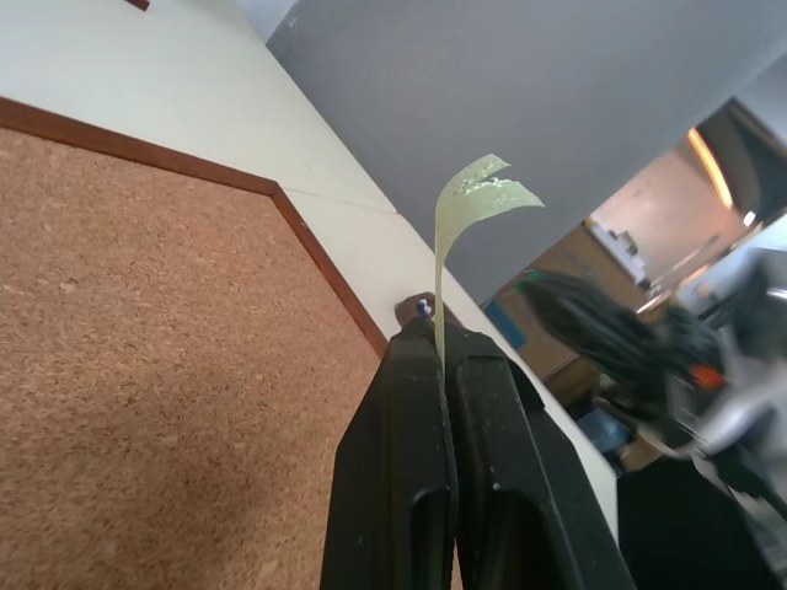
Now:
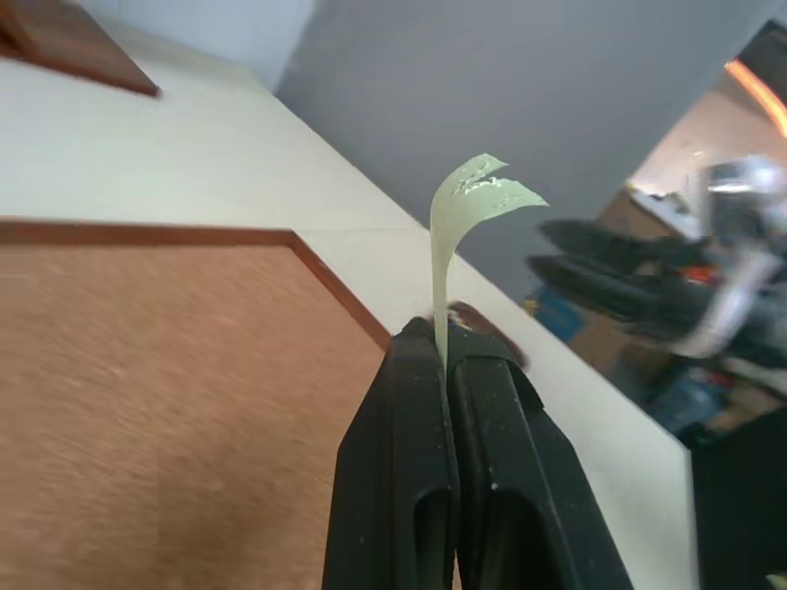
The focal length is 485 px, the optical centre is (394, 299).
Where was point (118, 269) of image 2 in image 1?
[80, 174]
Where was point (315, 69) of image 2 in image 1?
[313, 30]
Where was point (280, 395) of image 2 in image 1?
[249, 350]
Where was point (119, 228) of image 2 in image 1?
[87, 129]
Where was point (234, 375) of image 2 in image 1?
[200, 319]
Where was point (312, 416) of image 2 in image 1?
[281, 379]
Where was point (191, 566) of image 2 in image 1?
[131, 529]
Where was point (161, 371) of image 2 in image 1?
[118, 298]
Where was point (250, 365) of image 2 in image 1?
[219, 311]
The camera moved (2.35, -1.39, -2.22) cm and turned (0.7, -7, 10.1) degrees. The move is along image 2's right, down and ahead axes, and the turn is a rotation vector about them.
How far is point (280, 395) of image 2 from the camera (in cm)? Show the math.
Match in image 1: (249, 350)
Lens distortion: small
Corrected for the turn = (249, 350) rotated by (-0.7, 7, -10.1) degrees = (322, 373)
Parallax in x = 322 − 280 = 42 px
Pixels from centre = 322 − 394 = -72 px
Depth = (focal length × move right − pixels from centre × move ahead) ÷ parallax = (485 × 2.35 − (-72) × (-2.22)) ÷ 42 = (1139.75 − 159.84) ÷ 42 = 979.91 ÷ 42 = 23.3 cm
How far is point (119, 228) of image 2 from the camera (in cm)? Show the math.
Match in image 1: (87, 129)
Lens distortion: small
Corrected for the turn = (87, 129) rotated by (-0.7, 7, -10.1) degrees = (143, 194)
Parallax in y = 194 − 228 = -34 px
Pixels from centre = 194 − 299 = -105 px
Depth = (focal length × move down − pixels from centre × move ahead) ÷ parallax = (485 × (-1.39) − (-105) × (-2.22)) ÷ (-34) = (-674.15 − 233.1) ÷ (-34) = -907.25 ÷ (-34) = 26.7 cm
